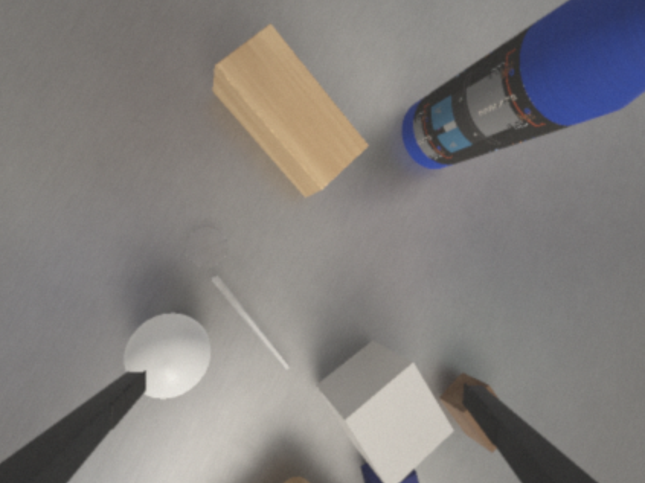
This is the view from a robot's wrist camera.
what is distance of the block located at <287, 111> to the camera
Roughly is fine. Tell me briefly. Answer: It's 20 cm away.
tool tip to the surface at <186, 256>, distance please
Roughly is fine. Tell me briefly. Answer: 13 cm from the fingertips.
Estimate the distance from the fingertips to the ball. Roughly is fine. Tell me briefly. Answer: 9 cm, roughly.
What lateral and vertical jog brings the TCP onto the line toward the block located at <287, 111>? Roughly is fine. Tell me briefly. Answer: Approximately 1 cm left and 11 cm up.
